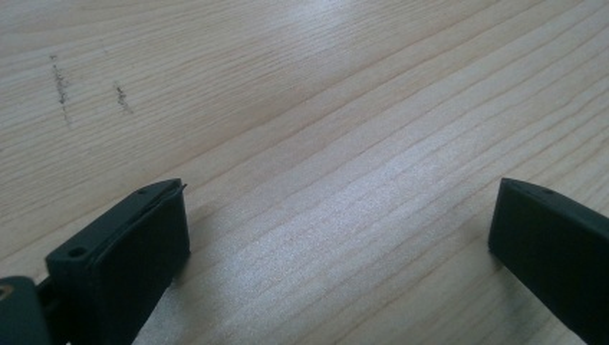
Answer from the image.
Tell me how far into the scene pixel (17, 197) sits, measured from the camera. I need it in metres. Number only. 0.104
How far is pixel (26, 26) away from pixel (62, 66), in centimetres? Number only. 3.5
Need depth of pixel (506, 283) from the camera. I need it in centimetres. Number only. 9.1
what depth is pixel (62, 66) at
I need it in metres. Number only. 0.130
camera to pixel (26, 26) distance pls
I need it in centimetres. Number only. 14.1
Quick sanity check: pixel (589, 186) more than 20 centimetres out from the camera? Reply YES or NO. NO
